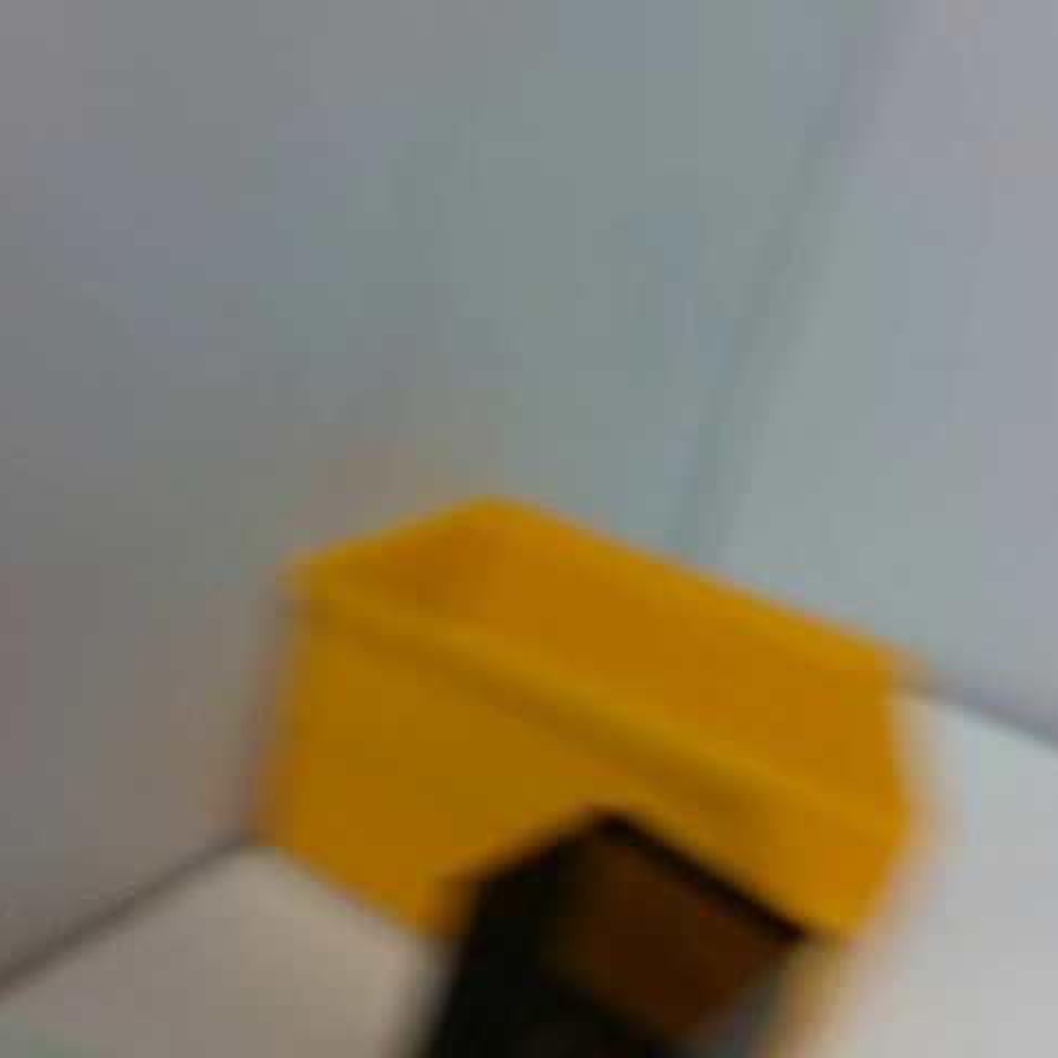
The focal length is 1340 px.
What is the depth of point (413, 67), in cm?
39.2
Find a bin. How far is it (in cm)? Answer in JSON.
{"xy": [508, 673], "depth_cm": 44.1}
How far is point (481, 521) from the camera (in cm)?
54.4
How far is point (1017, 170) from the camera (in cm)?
72.0
